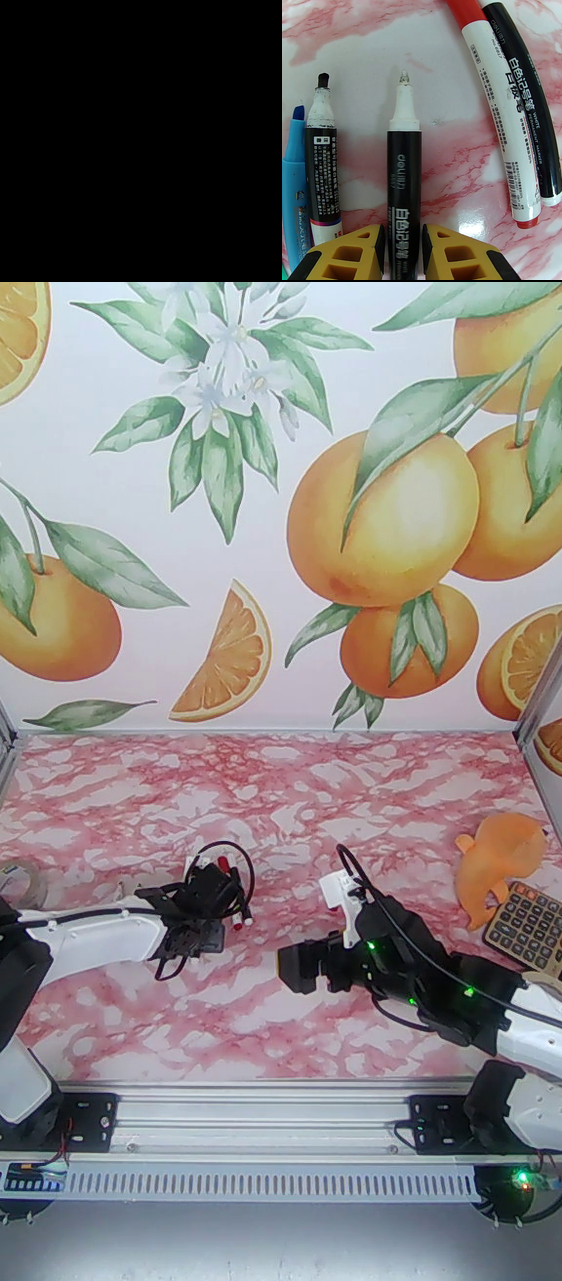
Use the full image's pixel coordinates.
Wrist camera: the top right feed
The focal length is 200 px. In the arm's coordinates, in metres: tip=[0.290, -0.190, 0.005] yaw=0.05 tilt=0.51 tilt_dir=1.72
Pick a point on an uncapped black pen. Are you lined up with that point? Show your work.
Uncapped black pen: pixel (404, 170)
Going straight down, the gripper lands at: (392, 225)
Gap right in the image ≈ 0.006 m
Gap up in the image ≈ 0.031 m
Image right, in the arm's axes = (cos(yaw), sin(yaw)) = (cos(0.05), sin(0.05)) = (0.999, 0.050)
Image up, in the arm's axes = (-sin(yaw), cos(yaw)) = (-0.050, 0.999)
Move = gap right × image right + gap up × image up = 0.006 × (0.999, 0.050) + 0.031 × (-0.050, 0.999) = (0.004, 0.031) m
New position = tip + move = (0.290, -0.190) + (0.004, 0.031) = (0.294, -0.159) m
Distance to move = √(0.004² + 0.031²) = 0.031 m
Lined up (within 0.02 m)? 0.031 ≥ 0.02, so no
